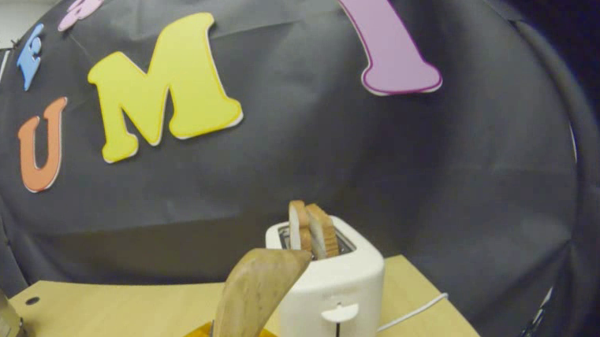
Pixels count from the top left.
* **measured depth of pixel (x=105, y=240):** 18.5 inches
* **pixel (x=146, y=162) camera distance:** 18.0 inches
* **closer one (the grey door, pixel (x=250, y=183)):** no grey door in view
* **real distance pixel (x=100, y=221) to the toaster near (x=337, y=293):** 23.0 inches
